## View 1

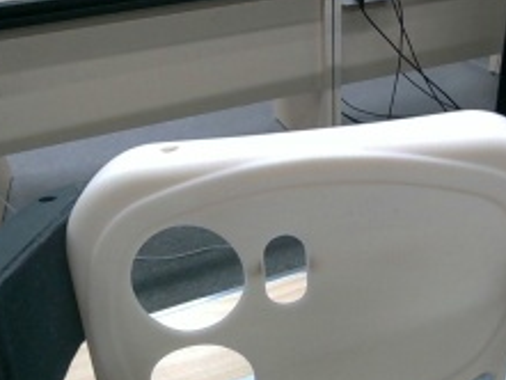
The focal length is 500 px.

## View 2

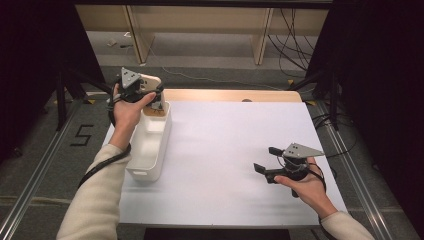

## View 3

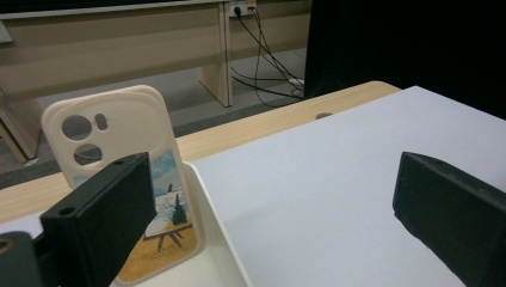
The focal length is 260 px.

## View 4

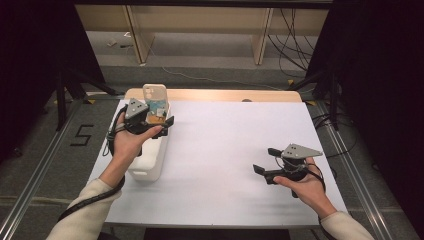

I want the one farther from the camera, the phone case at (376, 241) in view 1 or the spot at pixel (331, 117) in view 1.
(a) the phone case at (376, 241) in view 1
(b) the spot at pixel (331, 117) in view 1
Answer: b
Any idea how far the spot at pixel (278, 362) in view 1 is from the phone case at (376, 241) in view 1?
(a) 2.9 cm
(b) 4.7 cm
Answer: a
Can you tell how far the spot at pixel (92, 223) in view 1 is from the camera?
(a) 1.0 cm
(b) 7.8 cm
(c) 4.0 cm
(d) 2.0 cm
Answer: b
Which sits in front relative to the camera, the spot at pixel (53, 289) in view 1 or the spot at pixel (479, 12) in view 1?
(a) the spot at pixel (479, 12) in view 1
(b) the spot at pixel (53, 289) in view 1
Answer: b
